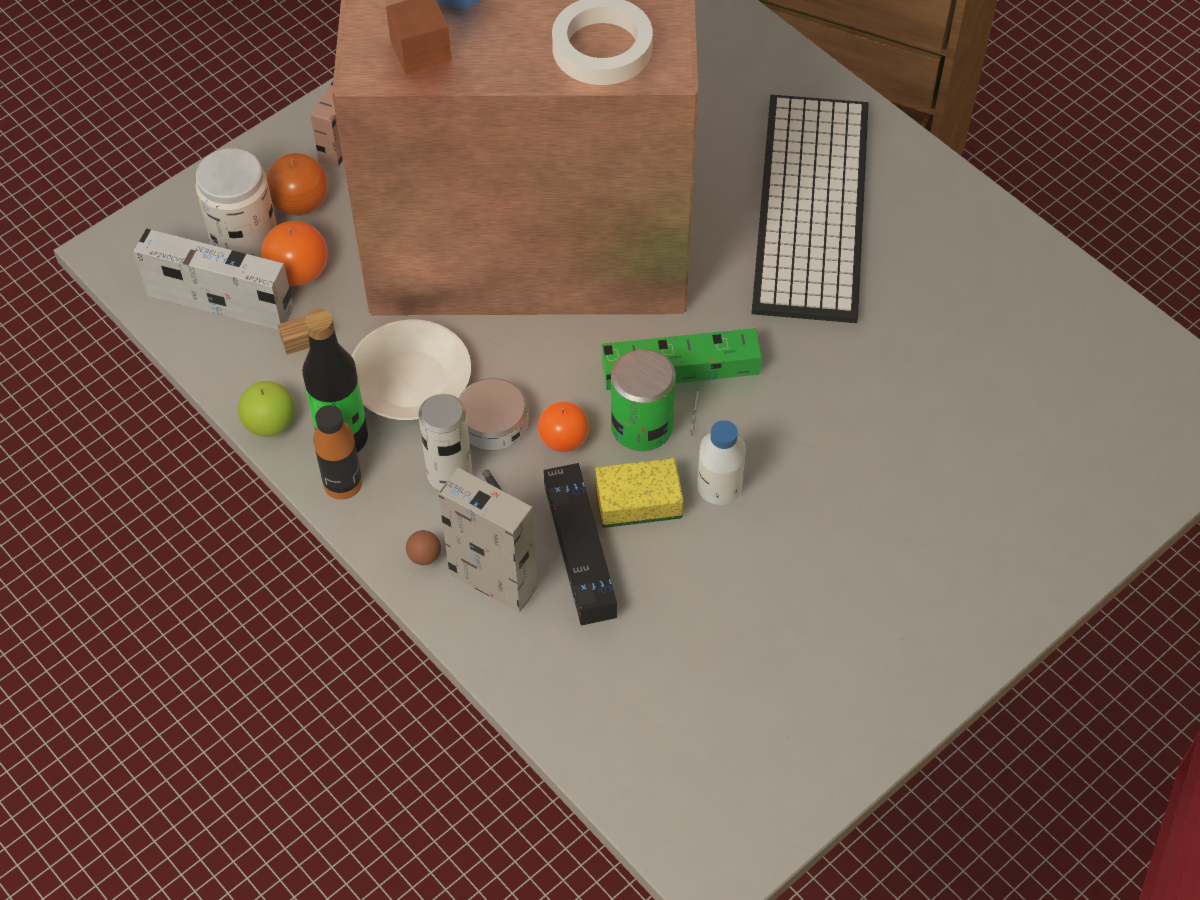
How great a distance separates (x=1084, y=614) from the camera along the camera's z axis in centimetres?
221.4

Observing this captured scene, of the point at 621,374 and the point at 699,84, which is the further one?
the point at 699,84

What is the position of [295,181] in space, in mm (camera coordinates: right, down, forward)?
(-380, -335, 2473)

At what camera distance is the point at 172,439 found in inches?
134.09

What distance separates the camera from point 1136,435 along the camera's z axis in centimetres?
234.3

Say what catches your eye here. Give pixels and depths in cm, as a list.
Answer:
- block [418,34]: 209.3 cm
- bottle [721,464]: 222.4 cm

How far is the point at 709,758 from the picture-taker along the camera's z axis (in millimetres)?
2120

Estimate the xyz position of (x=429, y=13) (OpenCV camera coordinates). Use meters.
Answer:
(-0.182, -0.465, 2.110)

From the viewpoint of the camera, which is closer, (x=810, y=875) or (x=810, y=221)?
(x=810, y=221)

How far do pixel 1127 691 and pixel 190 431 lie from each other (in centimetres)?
162.1

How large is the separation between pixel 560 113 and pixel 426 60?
154 millimetres

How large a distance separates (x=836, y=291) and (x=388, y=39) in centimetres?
64.5

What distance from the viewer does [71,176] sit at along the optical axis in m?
3.729

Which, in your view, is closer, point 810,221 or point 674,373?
point 674,373

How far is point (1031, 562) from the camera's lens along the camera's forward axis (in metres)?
2.250

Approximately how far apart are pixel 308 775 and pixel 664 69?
140.5cm

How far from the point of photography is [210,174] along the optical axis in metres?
2.398

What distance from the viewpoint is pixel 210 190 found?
2.385 meters
